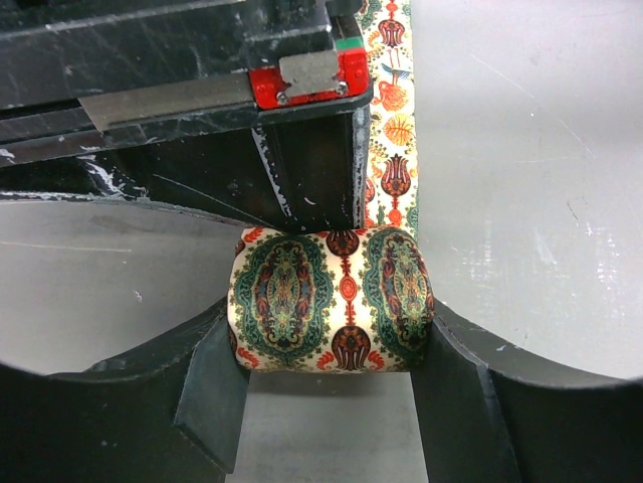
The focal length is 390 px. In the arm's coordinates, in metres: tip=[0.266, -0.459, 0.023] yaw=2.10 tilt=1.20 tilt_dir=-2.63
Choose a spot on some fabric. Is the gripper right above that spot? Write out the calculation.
Fabric: at (336, 301)
Where the gripper would land: (329, 292)
Error right in the picture ≈ 0.001 m
Error up in the picture ≈ -0.010 m
Picture right, in the arm's axes = (cos(yaw), sin(yaw)) = (cos(2.10), sin(2.10)) = (-0.505, 0.863)
Picture up, in the arm's axes = (-sin(yaw), cos(yaw)) = (-0.863, -0.505)
Move = error right × picture right + error up × picture up = 0.001 × (-0.505, 0.863) + (-0.010) × (-0.863, -0.505) = (0.008, 0.006) m
New position = tip + move = (0.266, -0.459) + (0.008, 0.006) = (0.274, -0.453) m
Length of the move = √(0.008² + 0.006²) = 0.010 m
Lined up (within 0.02 m)? 0.010 < 0.02, so yes
